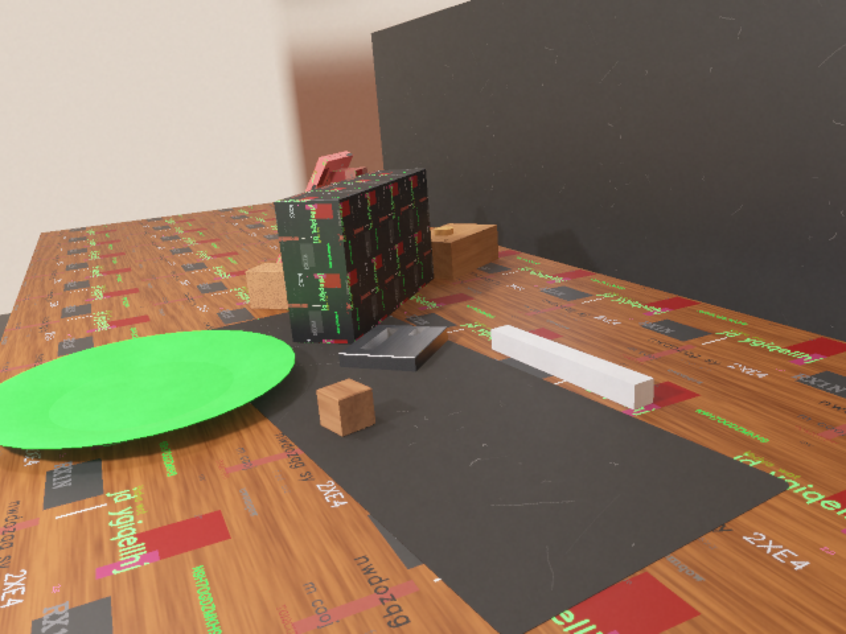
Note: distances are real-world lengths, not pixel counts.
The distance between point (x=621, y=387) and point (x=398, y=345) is 0.209 metres.
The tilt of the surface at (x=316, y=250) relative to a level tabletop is 90 degrees.
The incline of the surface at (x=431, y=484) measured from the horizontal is 0 degrees.
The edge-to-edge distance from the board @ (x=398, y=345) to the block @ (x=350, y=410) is 0.088 metres.
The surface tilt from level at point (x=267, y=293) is 90 degrees.
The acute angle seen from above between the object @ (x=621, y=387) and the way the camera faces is 29 degrees.
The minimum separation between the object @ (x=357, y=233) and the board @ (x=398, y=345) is 0.014 metres.
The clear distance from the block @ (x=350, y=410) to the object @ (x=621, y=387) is 0.155 metres.
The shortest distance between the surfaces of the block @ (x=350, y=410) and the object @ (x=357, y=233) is 0.163 metres.
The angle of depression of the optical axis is 17 degrees.
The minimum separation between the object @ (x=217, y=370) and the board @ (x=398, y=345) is 0.038 metres.
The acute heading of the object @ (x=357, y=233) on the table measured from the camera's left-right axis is 72 degrees.
